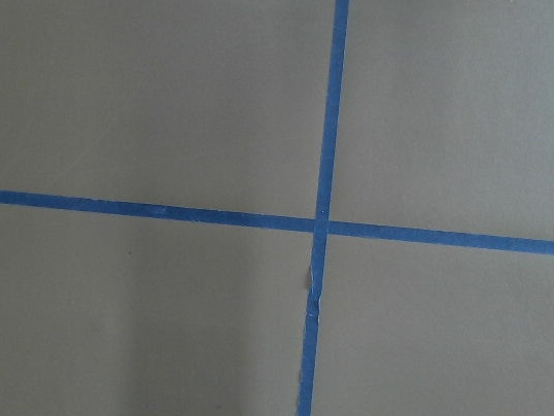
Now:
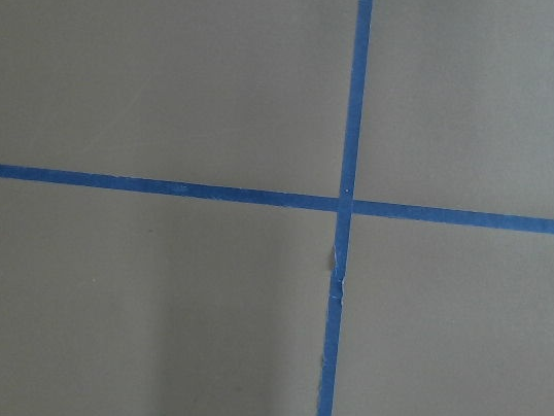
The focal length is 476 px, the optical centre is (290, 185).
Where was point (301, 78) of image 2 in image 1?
[277, 103]
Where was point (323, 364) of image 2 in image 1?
[301, 379]
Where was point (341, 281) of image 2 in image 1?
[317, 299]
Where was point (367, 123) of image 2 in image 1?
[341, 146]
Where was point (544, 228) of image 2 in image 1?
[508, 246]
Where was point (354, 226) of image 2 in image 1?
[330, 246]
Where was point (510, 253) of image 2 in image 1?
[477, 270]
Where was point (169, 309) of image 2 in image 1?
[149, 330]
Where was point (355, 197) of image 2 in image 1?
[331, 218]
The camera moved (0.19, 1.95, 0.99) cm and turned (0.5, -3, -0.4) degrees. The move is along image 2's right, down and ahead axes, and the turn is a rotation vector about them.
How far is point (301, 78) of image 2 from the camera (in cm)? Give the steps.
Same point in image 1: (277, 103)
Lens distortion: small
Without the rotation = (277, 103) rotated by (-0.5, 3, 0.4) degrees = (302, 107)
Disparity in y = 107 - 78 = 29 px
Pixels from centre = 107 - 185 = -78 px
Depth = (focal length * move down - pixels from centre * move ahead) / disparity = (476 * 1.95 - (-78) * 0.99) / 29 = (928.2 - (-77.22)) / 29 = 1005.42 / 29 = 34.7 cm
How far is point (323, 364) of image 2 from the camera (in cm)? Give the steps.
Same point in image 1: (301, 379)
Lens distortion: small
Without the rotation = (301, 379) rotated by (-0.5, 3, 0.4) degrees = (325, 385)
Disparity in y = 385 - 364 = 21 px
Pixels from centre = 385 - 185 = 200 px
Depth = (focal length * move down - pixels from centre * move ahead) / disparity = (476 * 1.95 - 200 * 0.99) / 21 = (928.2 - 198) / 21 = 730.2 / 21 = 34.8 cm
